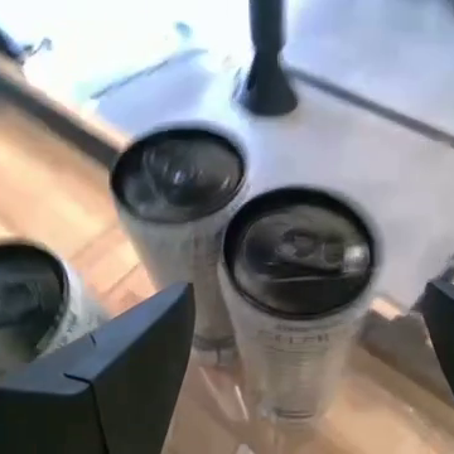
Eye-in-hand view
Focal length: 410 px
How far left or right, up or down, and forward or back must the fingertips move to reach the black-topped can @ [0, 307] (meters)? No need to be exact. 0.10 meters left, 0.01 meters down and 0.02 meters forward
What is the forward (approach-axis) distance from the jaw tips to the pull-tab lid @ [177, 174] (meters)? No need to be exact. About 0.06 meters
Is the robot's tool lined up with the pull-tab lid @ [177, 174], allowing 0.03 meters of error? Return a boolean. False
